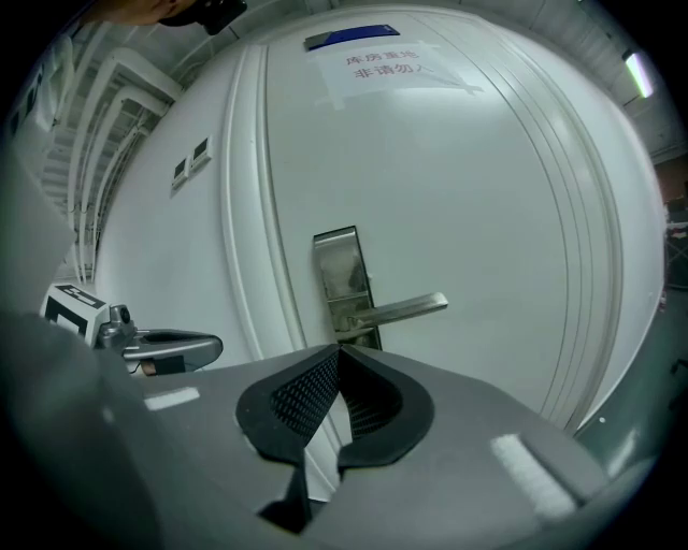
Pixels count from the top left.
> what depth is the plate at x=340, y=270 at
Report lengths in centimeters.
23.8 cm
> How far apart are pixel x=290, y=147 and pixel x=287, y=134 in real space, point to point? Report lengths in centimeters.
3.7 cm
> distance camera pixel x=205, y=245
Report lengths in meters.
0.306 m
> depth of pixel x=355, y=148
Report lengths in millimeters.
230 mm
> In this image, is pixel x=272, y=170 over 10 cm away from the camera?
yes
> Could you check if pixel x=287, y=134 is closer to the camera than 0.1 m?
no
